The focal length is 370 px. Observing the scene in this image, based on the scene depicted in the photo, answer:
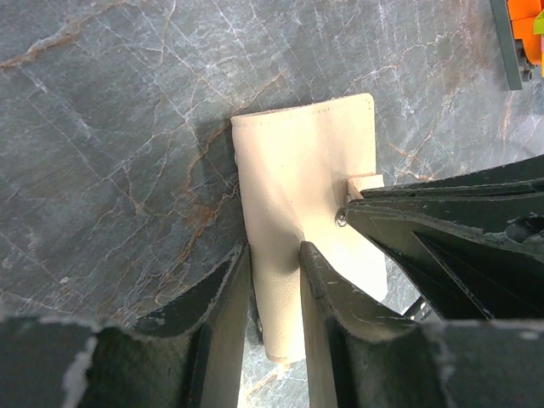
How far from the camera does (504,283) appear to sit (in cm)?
10.5

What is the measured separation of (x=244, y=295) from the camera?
0.409ft

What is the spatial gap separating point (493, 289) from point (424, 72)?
15.6 centimetres

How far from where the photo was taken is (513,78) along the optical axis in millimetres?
298

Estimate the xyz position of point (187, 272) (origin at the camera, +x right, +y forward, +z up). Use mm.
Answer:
(-32, 138, -26)

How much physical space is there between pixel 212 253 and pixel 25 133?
0.239ft

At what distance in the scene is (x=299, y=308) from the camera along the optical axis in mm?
160

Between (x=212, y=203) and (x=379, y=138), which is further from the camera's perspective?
(x=379, y=138)

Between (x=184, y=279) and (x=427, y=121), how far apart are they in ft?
0.592

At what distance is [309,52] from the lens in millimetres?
161

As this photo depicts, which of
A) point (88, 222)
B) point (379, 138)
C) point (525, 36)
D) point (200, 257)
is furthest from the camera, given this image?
point (525, 36)

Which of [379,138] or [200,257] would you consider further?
[379,138]

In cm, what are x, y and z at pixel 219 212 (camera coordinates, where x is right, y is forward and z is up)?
(-2.0, 14.3, -0.3)

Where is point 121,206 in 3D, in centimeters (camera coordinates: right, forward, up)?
(-4.9, 12.0, -0.1)

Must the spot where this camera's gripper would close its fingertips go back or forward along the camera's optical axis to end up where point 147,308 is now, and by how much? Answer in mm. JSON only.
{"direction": "back", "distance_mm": 19}

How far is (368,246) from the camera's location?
17.6 centimetres

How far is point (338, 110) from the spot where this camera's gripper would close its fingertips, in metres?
0.063

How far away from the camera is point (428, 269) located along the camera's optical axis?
131 mm

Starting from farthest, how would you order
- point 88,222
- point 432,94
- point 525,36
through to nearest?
point 525,36
point 432,94
point 88,222

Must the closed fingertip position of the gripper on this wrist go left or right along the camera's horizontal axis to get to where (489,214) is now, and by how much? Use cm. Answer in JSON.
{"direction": "right", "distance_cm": 5.7}

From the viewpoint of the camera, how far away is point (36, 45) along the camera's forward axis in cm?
9.9

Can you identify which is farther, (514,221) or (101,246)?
(101,246)

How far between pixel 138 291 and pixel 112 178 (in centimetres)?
4.0

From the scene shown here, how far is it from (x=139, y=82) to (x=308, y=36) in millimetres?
79

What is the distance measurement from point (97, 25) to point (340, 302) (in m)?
0.103

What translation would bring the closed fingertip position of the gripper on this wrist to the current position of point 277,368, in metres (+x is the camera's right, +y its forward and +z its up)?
(0.003, 0.027, -0.060)

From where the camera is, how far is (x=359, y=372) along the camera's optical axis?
0.050m
